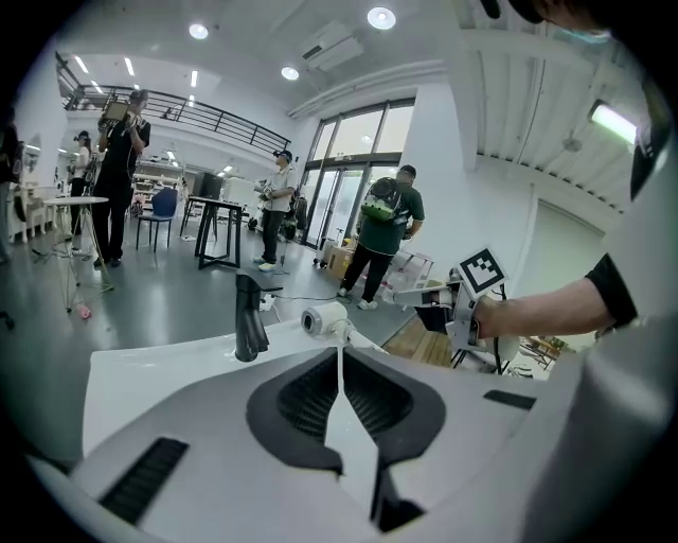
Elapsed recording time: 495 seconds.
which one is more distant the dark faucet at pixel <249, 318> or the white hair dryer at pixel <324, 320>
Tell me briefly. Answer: The farther one is the white hair dryer.
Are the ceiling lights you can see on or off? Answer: The ceiling lights are on.
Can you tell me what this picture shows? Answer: It is a fisheye view over a gripper in a large bright room, with a white surface, a dark faucet-like fixture and a white cylindrical object in front, and several people behind.
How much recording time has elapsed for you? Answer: The elapsed recording time is 495 seconds.
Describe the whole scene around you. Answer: You are in a spacious white room with a grey floor, tall glass doors and a railed upper level. Several people stand around, including one in a dark green shirt with a backpack, and there are tables, a blue chair and boxes. Close by, an arm reaches in from the right holding a device with a black-and-white square marker, near a white surface with a dark upright fixture.
